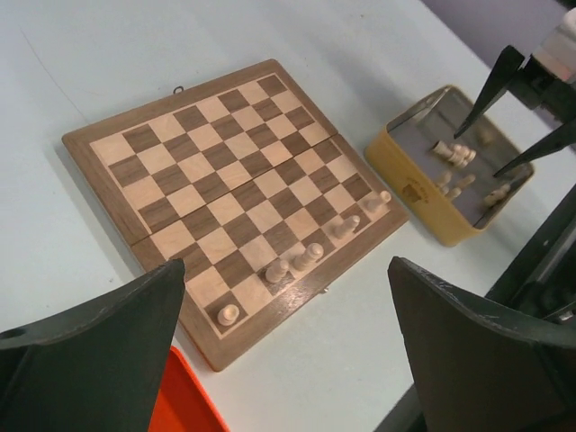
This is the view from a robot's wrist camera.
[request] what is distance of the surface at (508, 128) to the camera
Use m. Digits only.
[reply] 0.611
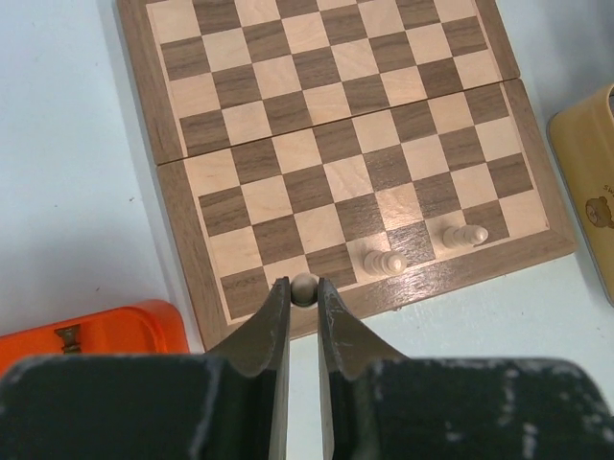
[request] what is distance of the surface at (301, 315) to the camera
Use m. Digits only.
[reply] 0.265
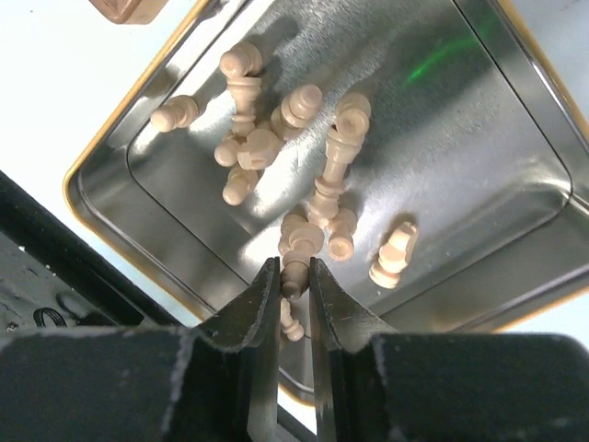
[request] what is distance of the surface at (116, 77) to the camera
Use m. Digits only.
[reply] 0.190
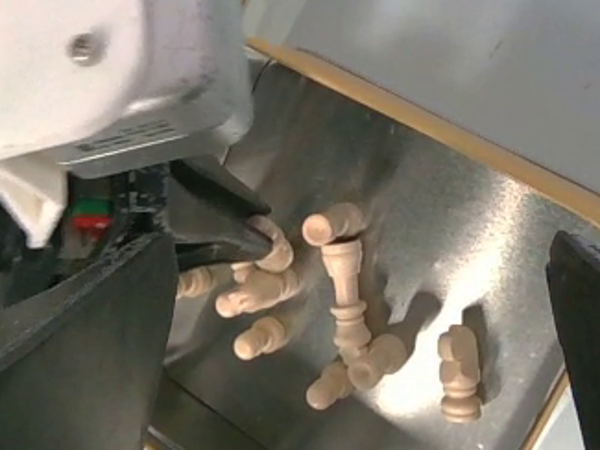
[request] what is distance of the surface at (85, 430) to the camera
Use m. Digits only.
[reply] 0.108
